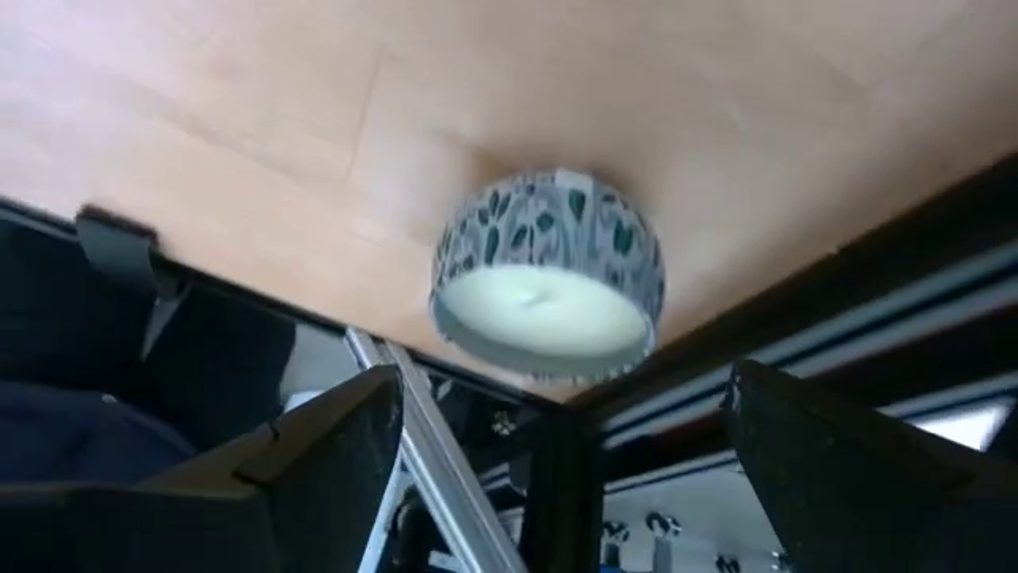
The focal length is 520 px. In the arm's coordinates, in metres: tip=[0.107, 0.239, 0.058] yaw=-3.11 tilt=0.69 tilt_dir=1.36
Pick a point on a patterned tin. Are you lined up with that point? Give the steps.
Patterned tin: at (544, 287)
Going straight down, the gripper lands at: (576, 289)
Gap right in the picture: about -0.007 m
Gap up in the picture: about -0.002 m
Picture right, in the arm's axes = (cos(yaw), sin(yaw)) = (cos(-3.11), sin(-3.11)) = (-1.000, -0.032)
Picture up, in the arm's axes = (-sin(yaw), cos(yaw)) = (0.032, -1.000)
Move = gap right * picture right + gap up * picture up = -0.007 * (-1.000, -0.032) + (-0.002) * (0.032, -1.000) = (0.007, 0.002) m
New position = tip + move = (0.107, 0.239) + (0.007, 0.002) = (0.114, 0.241) m
Distance to move = sqrt(0.007^2 + 0.002^2) = 0.007 m
Lined up (within 0.02 m)? 0.007 < 0.02, so yes
